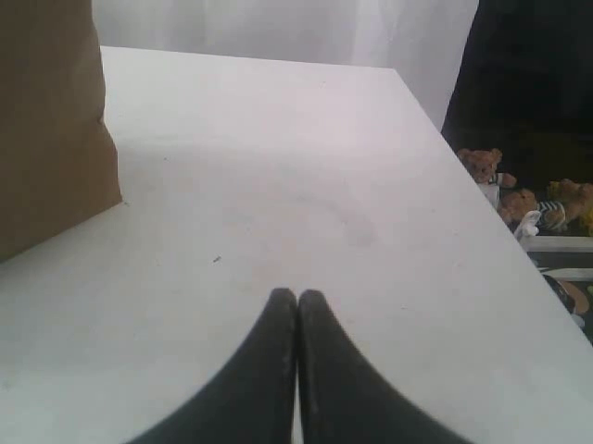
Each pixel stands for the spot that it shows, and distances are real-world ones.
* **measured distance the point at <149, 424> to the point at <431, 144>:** 415 mm
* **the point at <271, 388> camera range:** 73 mm
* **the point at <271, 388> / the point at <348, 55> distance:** 738 mm
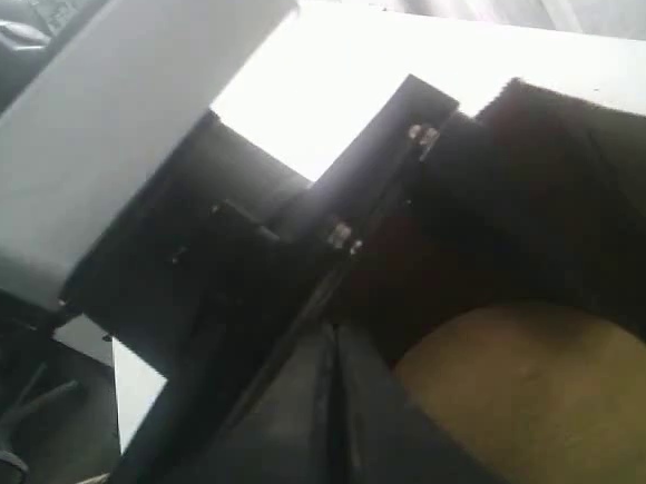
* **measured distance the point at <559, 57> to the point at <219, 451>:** 693 mm
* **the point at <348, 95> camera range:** 941 mm
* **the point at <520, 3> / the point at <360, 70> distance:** 286 mm
